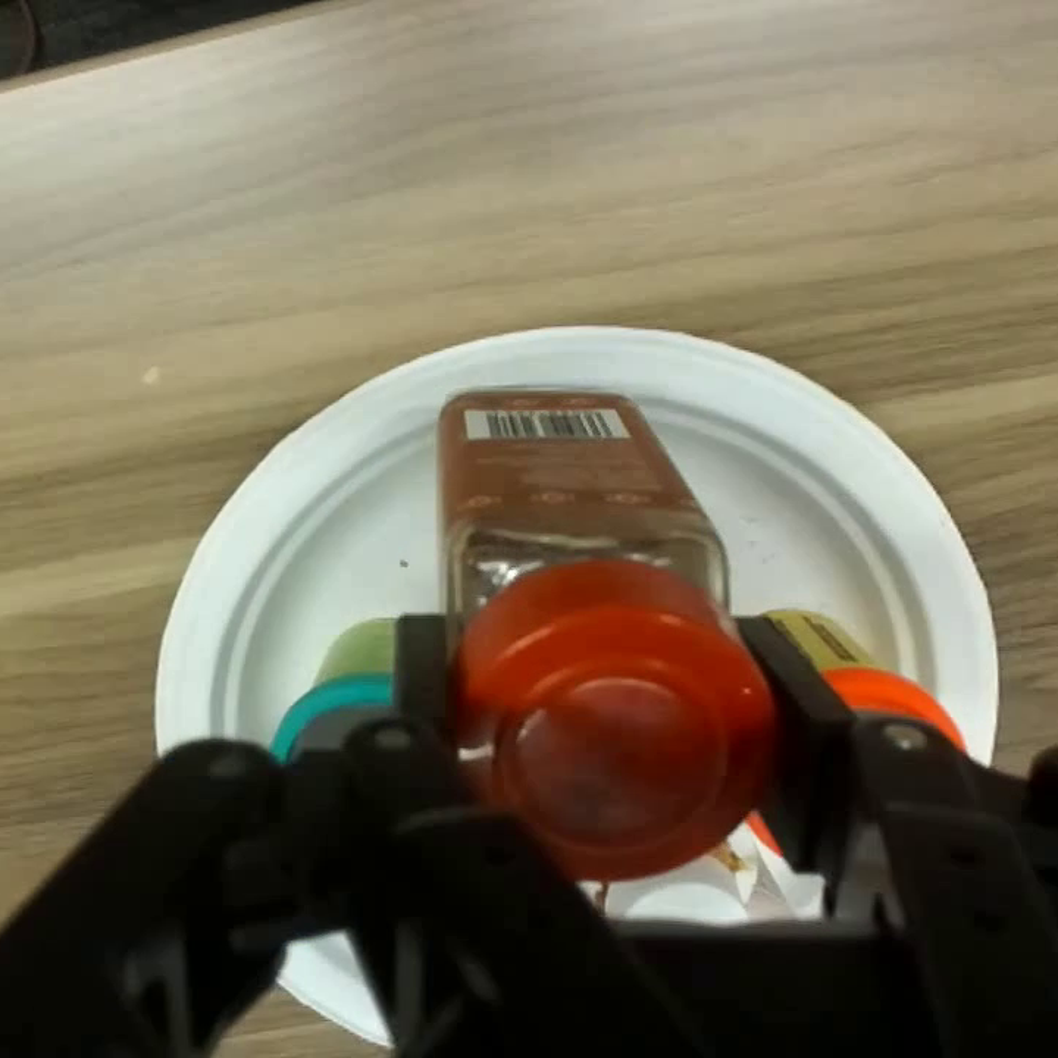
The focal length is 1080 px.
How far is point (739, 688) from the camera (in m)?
0.139
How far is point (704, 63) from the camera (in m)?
0.250
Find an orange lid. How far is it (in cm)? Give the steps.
Location: (612, 717)
Edge pixels: (515, 582), (707, 849)
Size in pixels = sqrt((707 - 515)^2 + (849 - 582)^2) = 329 px
Physical size ≈ 4.4 cm
Distance from the camera = focal length * physical size / size in pixels = 1080 * 4.4 / 329 = 14.4 cm
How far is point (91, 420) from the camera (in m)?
0.280
